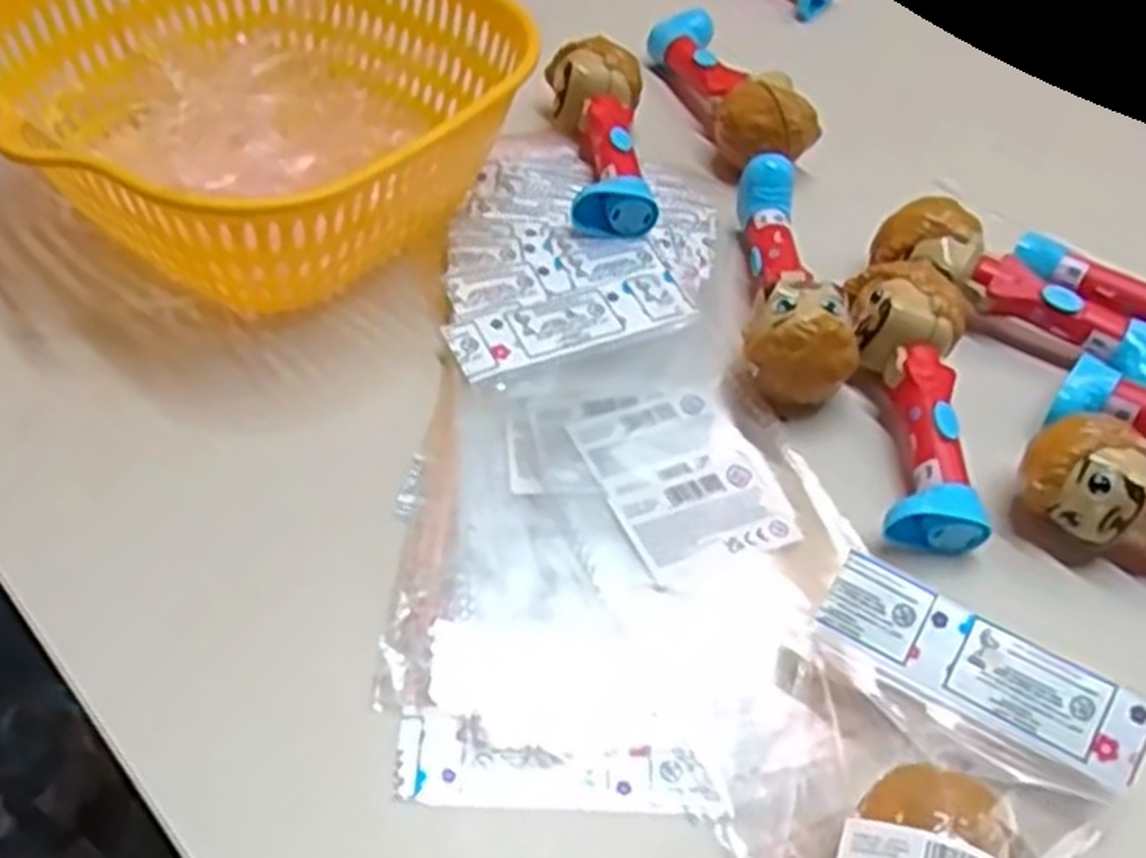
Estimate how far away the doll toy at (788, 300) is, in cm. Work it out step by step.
Edges: (745, 166), (824, 403)
Physical size ≈ 10.4 cm
Apparent size = √((824 - 745)² + (403 - 166)²) = 250 px
Focal length ≈ 1080 px
Depth = focal length × physical size / apparent size = 1080 × 10.4 / 250 = 44.9 cm
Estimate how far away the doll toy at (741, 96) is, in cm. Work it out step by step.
Edges: (697, 7), (794, 162)
Physical size ≈ 9.3 cm
Apparent size = √((794 - 697)² + (162 - 7)²) = 183 px
Depth = focal length × physical size / apparent size = 1080 × 9.3 / 183 = 54.9 cm
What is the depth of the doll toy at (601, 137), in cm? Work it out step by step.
Edges: (586, 37), (622, 237)
Physical size ≈ 9.5 cm
Apparent size = √((622 - 586)² + (237 - 37)²) = 203 px
Depth = focal length × physical size / apparent size = 1080 × 9.5 / 203 = 50.5 cm
